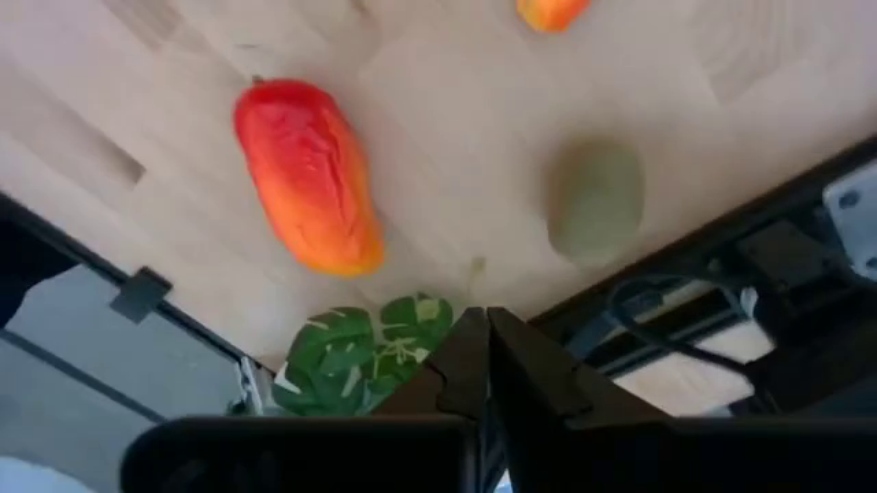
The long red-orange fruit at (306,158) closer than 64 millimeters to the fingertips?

No.

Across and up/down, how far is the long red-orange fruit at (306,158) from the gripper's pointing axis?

Left: 77 millimeters, up: 21 millimeters.

